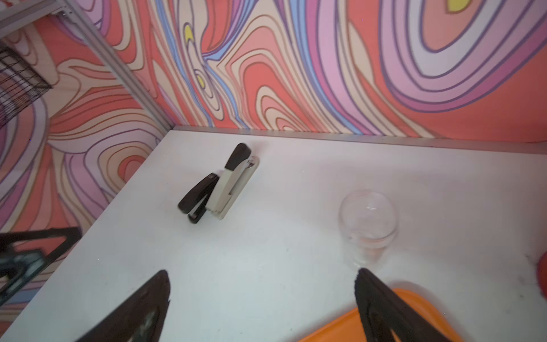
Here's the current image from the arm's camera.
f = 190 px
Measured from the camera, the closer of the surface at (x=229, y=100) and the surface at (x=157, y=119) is the surface at (x=229, y=100).
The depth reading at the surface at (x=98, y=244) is 47.2 centimeters.
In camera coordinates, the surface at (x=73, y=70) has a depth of 50.7 centimeters.
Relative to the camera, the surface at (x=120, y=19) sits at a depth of 46.6 centimeters.
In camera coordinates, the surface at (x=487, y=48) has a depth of 25.1 centimeters.
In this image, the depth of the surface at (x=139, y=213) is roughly 48.8 centimeters.
